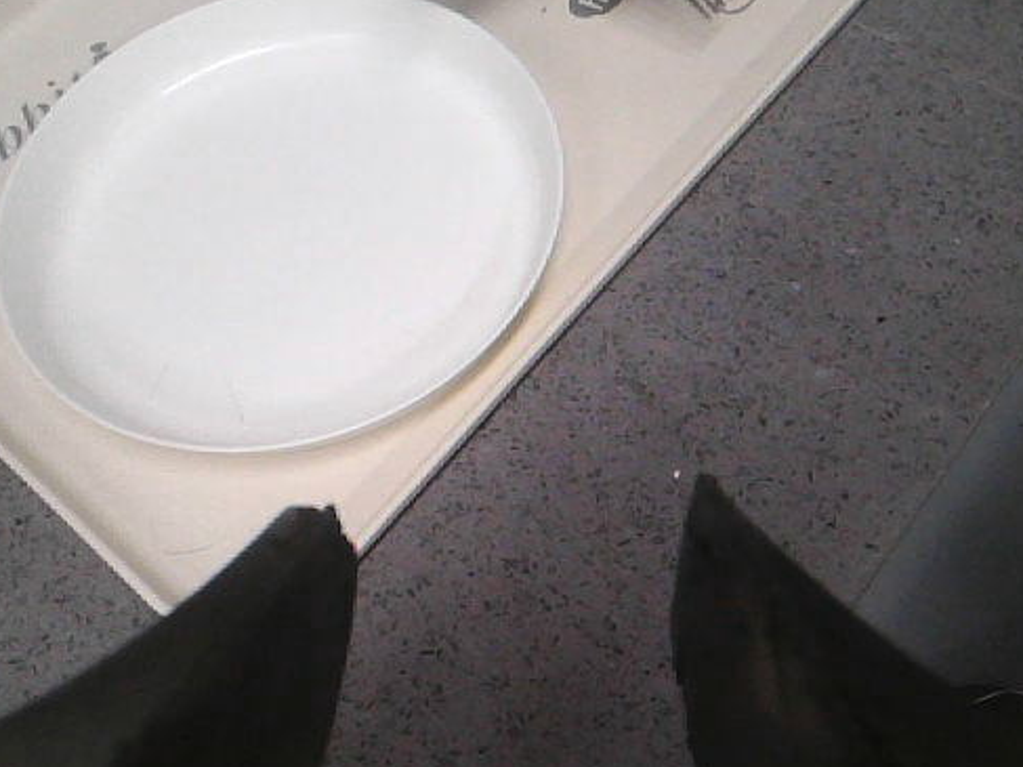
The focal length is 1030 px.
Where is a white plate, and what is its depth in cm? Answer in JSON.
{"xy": [286, 213], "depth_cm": 35.0}
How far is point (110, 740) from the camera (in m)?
0.070
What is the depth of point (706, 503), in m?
0.117
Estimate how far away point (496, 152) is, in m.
0.351
